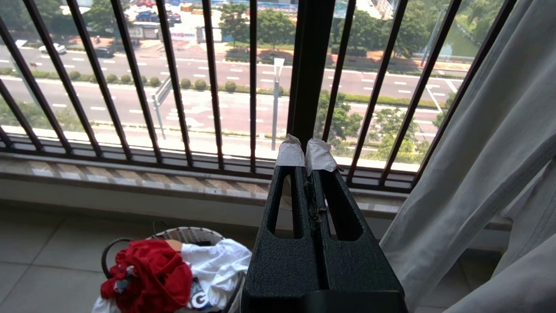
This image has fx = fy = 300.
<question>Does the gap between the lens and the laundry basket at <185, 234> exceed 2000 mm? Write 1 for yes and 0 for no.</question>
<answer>0</answer>
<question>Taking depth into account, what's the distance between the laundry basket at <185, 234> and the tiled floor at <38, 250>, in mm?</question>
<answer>Roughly 862 mm.</answer>
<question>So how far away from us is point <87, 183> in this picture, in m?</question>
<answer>Roughly 1.330 m.</answer>
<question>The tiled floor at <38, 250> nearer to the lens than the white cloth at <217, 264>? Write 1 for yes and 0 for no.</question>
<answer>0</answer>
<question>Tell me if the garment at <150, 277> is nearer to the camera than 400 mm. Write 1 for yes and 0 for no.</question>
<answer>0</answer>
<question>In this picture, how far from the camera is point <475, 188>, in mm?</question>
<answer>Roughly 539 mm.</answer>
